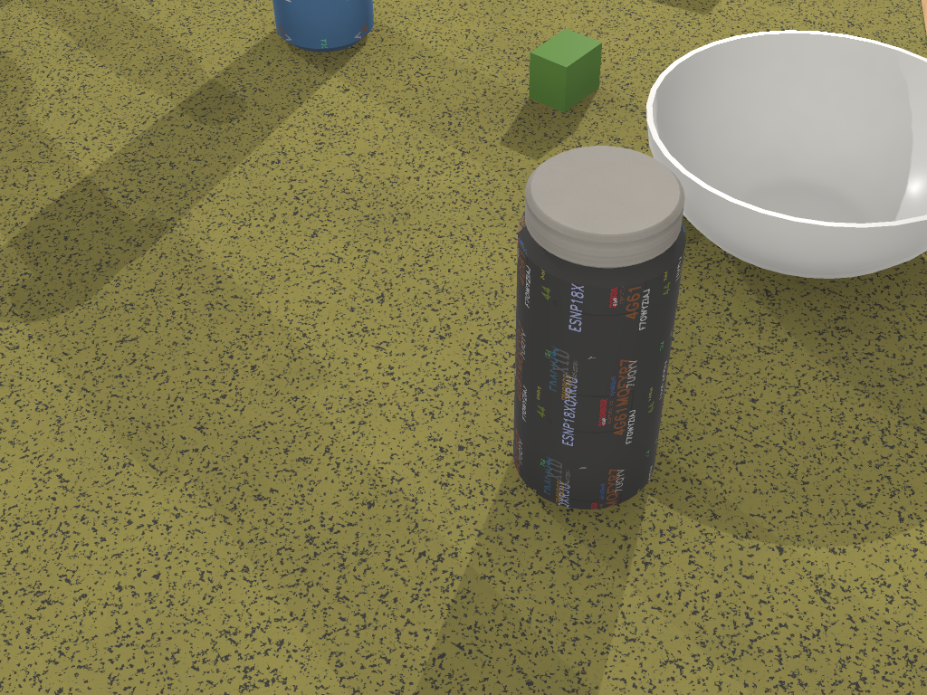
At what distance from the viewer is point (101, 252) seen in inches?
25.67

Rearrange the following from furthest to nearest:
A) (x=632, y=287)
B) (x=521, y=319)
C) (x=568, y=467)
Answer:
1. (x=568, y=467)
2. (x=521, y=319)
3. (x=632, y=287)

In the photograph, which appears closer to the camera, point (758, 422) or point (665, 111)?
point (758, 422)

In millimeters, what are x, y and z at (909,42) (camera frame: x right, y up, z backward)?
(286, 196, -795)

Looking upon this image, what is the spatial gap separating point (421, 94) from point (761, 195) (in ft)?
0.716

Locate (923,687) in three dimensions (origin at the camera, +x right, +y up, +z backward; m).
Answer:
(0.171, -0.126, -0.461)

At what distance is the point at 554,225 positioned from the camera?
0.427 metres

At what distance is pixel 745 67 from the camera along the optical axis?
2.235ft

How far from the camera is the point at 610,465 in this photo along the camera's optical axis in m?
0.498

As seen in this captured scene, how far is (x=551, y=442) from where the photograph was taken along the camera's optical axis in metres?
0.494

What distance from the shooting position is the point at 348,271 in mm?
639

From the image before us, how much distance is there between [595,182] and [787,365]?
189 millimetres

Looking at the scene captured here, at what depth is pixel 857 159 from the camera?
0.680m

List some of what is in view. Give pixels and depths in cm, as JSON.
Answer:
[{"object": "jar", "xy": [595, 322], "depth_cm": 44.3}, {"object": "bowl", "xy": [798, 149], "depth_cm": 69.0}]

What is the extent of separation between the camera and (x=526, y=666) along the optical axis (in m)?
0.469

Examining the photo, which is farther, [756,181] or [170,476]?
[756,181]

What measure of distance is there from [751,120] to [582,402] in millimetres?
287

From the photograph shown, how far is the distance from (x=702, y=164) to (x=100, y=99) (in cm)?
36.7
